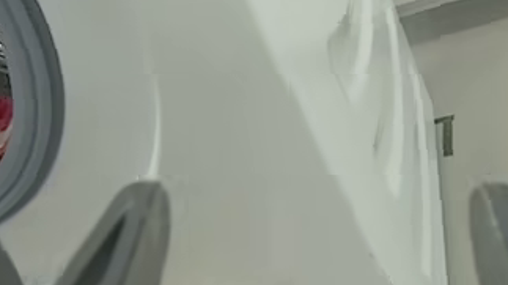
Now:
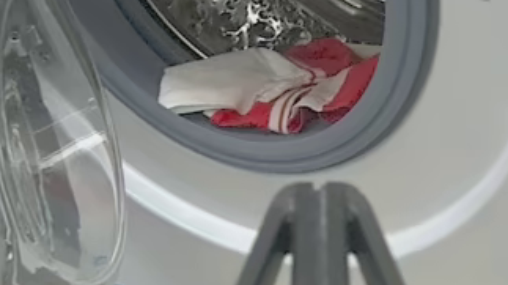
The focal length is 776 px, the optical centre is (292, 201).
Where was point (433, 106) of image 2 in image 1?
[78, 106]
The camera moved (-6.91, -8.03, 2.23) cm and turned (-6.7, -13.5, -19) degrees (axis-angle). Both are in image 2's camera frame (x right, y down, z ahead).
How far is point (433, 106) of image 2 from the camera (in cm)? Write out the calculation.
In image 1: (78, 106)
Lens distortion: small
Without the rotation = (78, 106) rotated by (6.7, 13.5, 19) degrees = (317, -17)
Shift in y = -17 − 106 = -123 px
Pixels from centre = -17 − 201 = -218 px
Depth = (focal length × move down − pixels from centre × move ahead) / shift = (776 × (-8.03) − (-218) × 2.23) / (-123) = (-6231.28 − (-486.14)) / (-123) = -5745.14 / (-123) = 46.7 cm
